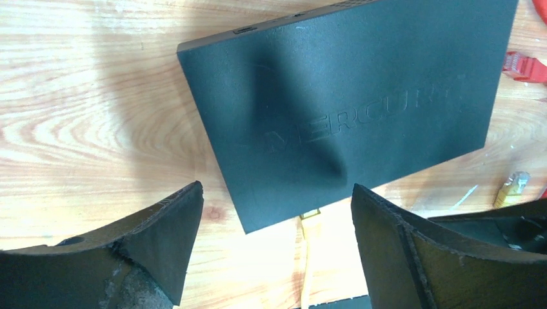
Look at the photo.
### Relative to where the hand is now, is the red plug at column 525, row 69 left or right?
right

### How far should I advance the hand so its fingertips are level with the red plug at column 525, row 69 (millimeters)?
78

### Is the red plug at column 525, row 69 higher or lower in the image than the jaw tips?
higher

